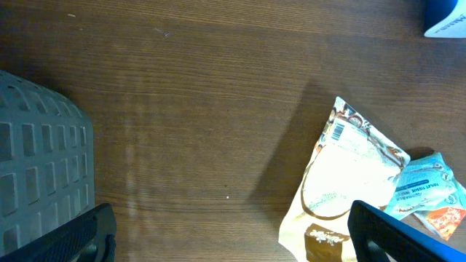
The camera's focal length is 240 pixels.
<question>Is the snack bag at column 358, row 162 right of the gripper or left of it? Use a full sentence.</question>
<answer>Measured against the claw, the snack bag at column 358, row 162 lies right.</answer>
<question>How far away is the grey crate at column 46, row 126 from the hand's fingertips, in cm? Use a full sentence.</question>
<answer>From the fingertips, the distance to the grey crate at column 46, row 126 comes to 21.1 centimetres.</answer>
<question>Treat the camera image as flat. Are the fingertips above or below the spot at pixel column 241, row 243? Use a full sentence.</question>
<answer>In the camera image, the fingertips are above the spot at pixel column 241, row 243.</answer>
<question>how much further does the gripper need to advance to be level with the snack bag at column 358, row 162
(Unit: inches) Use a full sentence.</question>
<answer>The snack bag at column 358, row 162 lies ahead of the gripper tips, along the gripper axis, by 7.7 inches.</answer>
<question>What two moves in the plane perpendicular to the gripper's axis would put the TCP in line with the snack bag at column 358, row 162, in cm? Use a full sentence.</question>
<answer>The gripper should go 16.7 centimetres to the right and 10.4 centimetres down.</answer>
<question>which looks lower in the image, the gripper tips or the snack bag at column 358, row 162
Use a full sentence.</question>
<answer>In the image, the gripper tips appear lower than the snack bag at column 358, row 162.</answer>
